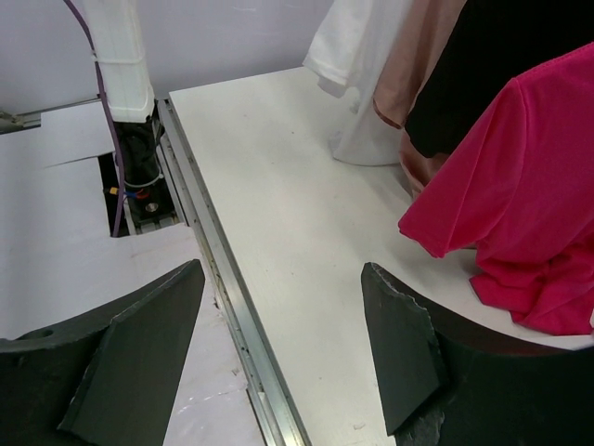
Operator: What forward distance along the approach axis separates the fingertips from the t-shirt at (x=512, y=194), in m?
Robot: Around 0.191 m to go.
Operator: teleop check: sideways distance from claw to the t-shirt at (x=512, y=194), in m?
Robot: Best guess: 0.235 m right.
